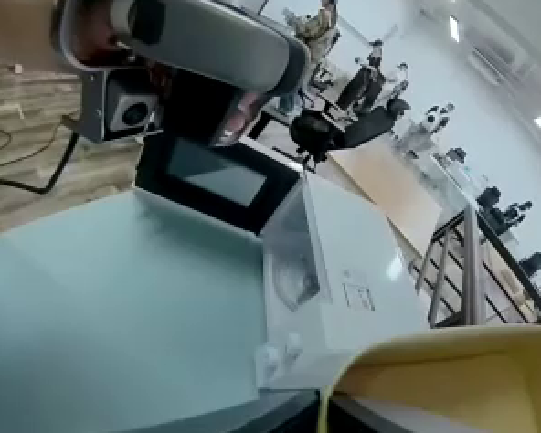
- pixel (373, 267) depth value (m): 0.570
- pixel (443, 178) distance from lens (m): 4.191
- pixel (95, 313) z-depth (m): 0.514
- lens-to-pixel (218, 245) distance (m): 0.778
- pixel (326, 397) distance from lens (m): 0.091
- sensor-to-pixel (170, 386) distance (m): 0.477
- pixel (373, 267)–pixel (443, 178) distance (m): 4.584
